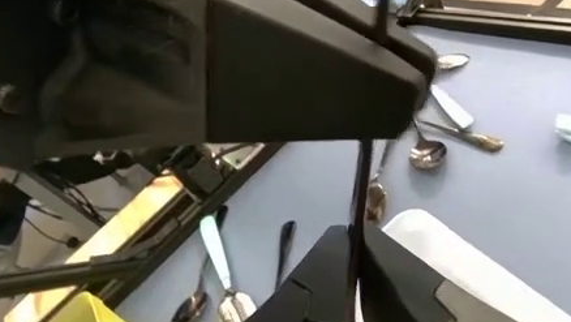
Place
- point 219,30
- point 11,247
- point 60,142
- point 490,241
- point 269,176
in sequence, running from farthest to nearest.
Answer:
point 11,247, point 269,176, point 490,241, point 60,142, point 219,30

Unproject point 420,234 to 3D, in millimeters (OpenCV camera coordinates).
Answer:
(98, 53, 299)

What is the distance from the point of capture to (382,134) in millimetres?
73

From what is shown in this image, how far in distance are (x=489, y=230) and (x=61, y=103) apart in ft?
1.111

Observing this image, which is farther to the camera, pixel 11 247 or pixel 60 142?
pixel 11 247

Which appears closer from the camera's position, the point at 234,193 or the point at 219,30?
the point at 219,30

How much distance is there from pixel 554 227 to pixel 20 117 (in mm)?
351

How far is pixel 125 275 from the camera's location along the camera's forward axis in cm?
53.9

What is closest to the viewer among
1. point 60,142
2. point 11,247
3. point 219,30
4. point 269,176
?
point 219,30

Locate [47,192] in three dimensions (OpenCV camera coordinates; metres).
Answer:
(-0.742, 0.100, 1.386)

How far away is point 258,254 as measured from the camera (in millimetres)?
466

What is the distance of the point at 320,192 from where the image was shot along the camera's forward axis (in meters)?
0.483

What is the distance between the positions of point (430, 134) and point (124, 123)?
1.348 ft

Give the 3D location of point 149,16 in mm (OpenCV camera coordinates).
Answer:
(-23, -24, 74)

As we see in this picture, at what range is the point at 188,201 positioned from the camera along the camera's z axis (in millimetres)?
593

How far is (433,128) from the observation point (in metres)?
0.454

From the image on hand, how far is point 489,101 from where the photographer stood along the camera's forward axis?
437mm

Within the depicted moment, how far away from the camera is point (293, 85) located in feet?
0.234

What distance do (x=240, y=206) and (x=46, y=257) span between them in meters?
1.299

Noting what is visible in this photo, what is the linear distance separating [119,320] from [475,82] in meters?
0.487

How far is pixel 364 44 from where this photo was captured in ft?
0.221

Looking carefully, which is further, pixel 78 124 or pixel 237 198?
pixel 237 198

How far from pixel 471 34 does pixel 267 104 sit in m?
0.538
